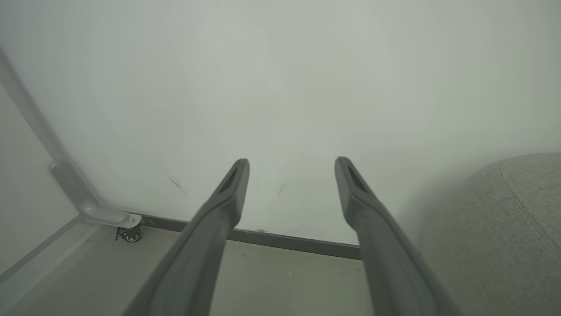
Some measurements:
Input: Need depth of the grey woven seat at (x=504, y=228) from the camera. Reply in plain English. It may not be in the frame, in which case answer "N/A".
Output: 0.185 m, roughly.
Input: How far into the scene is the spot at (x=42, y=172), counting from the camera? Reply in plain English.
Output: About 0.517 m.
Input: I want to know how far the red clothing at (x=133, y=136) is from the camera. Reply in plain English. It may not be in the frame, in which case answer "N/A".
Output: N/A
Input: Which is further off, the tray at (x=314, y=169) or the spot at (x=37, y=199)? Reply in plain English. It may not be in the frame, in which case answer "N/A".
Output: N/A
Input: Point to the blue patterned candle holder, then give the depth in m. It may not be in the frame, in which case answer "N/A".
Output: N/A
